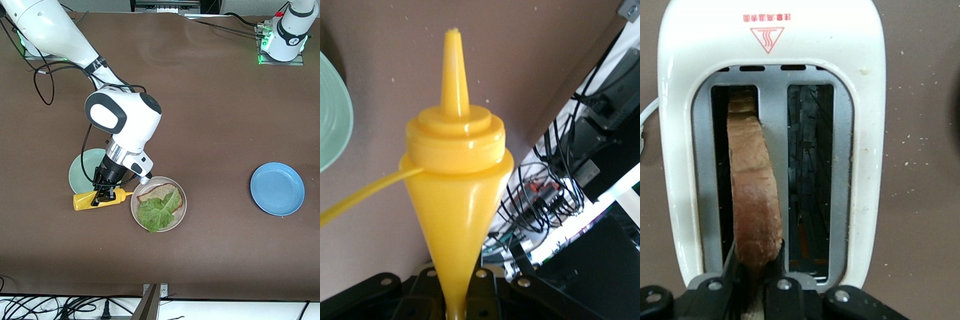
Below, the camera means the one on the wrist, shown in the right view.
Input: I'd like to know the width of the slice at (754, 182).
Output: 1.7 cm.
